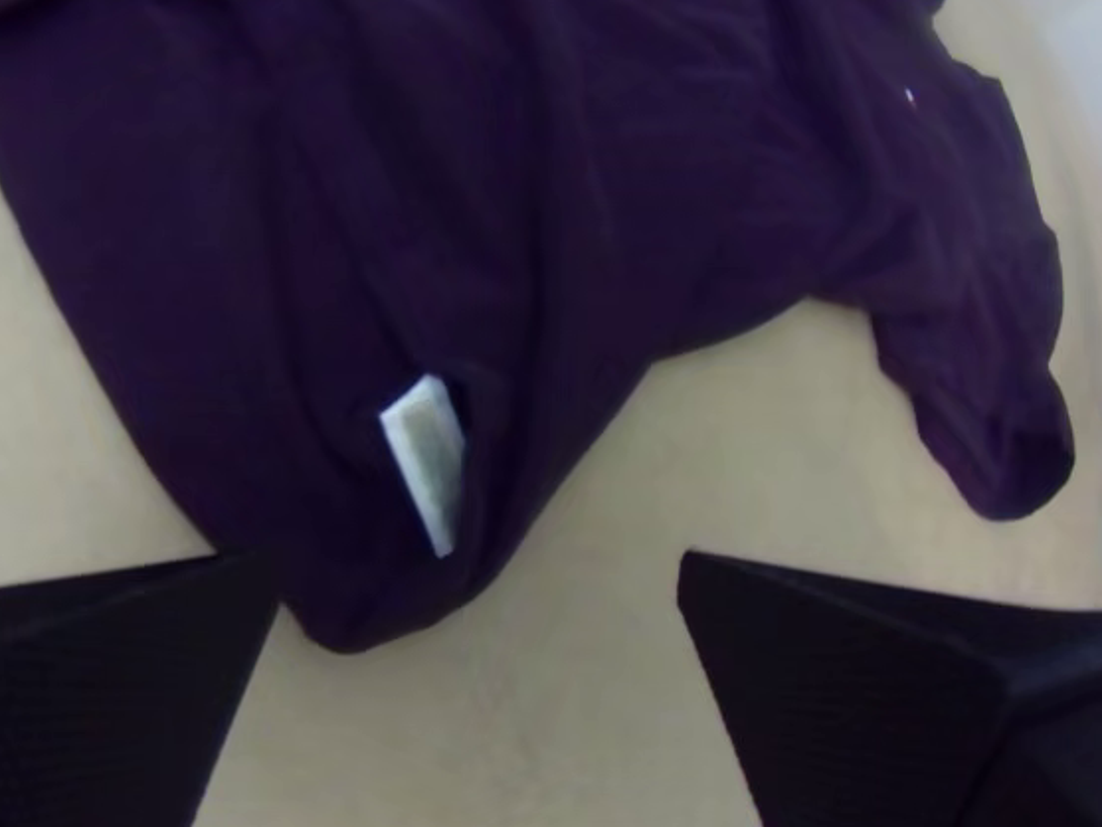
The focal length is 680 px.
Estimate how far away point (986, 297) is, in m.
0.282
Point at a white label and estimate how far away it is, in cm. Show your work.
Position in the image: (426, 459)
Opposite edges: (408, 391), (458, 526)
Apparent size = √((458 - 408)² + (526 - 391)²) = 144 px
Actual size ≈ 3.7 cm
Depth = focal length × actual size / apparent size = 680 × 3.7 / 144 = 17.5 cm
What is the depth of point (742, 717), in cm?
8.5
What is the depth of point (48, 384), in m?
0.152
